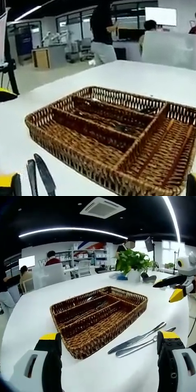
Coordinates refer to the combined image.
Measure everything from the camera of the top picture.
Judge whether the rough woven wicker tray at (150, 166) lies more than 23 inches away from the camera. (Y/N) -> N
how far is it the brown compartmented tray at (115, 141) to the rough woven wicker tray at (150, 166)
Report lengths in inches. Roughly is fine. -> approx. 3 inches
quick check: point (78, 47) or the brown compartmented tray at (115, 141) closer to cam? -> the brown compartmented tray at (115, 141)
Depth comparison between point (77, 32) and point (22, 175): which is farther? -> point (77, 32)
5 inches: is point (153, 165) farther than that from the camera? (Y/N) -> Y
How far off is point (39, 147) from whoever took this picture in inches? Roughly is fine. -> approx. 12 inches
Tell me the distance between the camera and point (80, 54). Report lengths in inches. Roughly is fine. -> approx. 206 inches
If you stretched a string from point (80, 54) straight to point (153, 165), how long would it be in inches? Roughly is fine. -> approx. 208 inches
